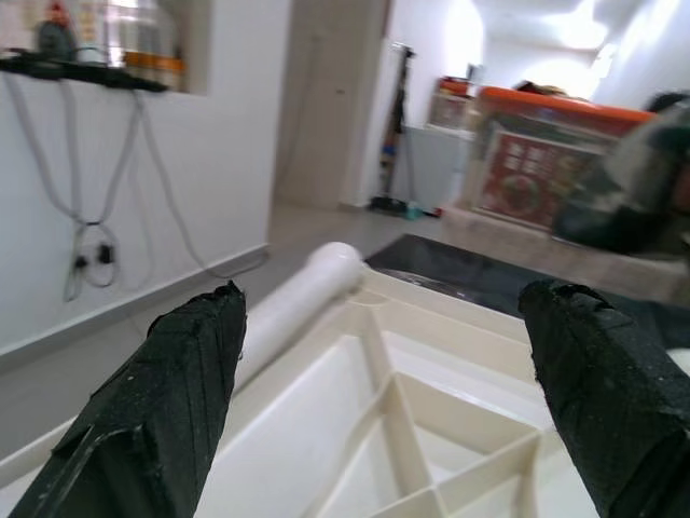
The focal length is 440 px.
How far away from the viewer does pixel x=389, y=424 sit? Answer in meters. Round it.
Roughly 0.26 m

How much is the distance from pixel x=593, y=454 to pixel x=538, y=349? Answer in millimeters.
Roughly 25 mm

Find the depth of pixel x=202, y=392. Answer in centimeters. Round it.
Roughly 8 cm

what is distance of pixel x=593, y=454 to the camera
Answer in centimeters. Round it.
Roughly 7 cm

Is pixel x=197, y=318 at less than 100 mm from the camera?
Yes

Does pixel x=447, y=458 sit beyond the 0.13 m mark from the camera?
Yes

